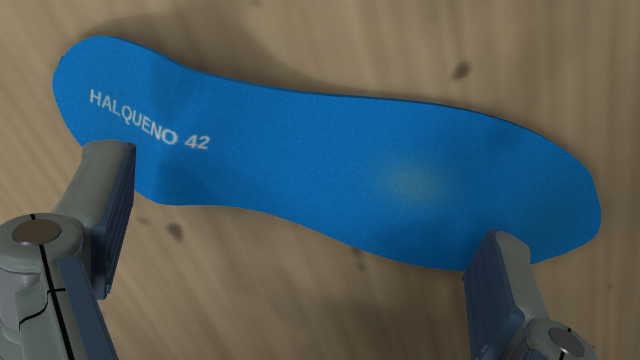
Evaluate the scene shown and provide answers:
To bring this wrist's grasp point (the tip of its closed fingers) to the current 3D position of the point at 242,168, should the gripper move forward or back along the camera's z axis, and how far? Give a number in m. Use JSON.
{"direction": "forward", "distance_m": 0.036}

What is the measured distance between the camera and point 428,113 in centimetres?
15.9

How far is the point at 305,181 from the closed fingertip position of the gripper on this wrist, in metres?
0.048

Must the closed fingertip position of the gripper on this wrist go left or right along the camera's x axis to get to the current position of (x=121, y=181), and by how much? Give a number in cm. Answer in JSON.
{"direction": "left", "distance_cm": 4.8}

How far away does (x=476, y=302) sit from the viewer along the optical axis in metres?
0.117

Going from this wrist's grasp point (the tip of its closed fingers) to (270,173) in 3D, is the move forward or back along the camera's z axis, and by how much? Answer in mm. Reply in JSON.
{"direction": "forward", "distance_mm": 41}

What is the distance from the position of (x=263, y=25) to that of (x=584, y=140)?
5.56 inches

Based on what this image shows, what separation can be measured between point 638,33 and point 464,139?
0.072 m

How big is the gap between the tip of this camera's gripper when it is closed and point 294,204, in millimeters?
52

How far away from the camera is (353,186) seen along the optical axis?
175mm

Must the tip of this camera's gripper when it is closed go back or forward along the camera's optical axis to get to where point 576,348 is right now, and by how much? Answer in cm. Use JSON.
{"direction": "back", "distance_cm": 3.9}

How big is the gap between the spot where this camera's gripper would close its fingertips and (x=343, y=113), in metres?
0.053

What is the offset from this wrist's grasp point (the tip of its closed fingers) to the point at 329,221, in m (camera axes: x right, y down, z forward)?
(0.007, 0.006, 0.057)

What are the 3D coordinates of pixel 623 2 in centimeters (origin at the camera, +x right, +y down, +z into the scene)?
(11.0, -6.4, 14.3)

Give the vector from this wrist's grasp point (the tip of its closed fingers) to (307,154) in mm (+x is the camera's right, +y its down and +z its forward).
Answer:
(-3, -24, 40)

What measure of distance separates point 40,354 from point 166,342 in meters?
0.182

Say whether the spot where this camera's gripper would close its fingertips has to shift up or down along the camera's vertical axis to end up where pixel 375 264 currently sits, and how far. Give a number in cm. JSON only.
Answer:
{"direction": "down", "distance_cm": 2.9}

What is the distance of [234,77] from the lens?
157 millimetres

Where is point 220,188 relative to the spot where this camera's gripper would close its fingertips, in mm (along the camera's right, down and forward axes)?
(-39, -10, 37)

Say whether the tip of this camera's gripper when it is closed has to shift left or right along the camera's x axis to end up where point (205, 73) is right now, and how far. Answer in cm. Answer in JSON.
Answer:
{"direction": "left", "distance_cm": 3.7}
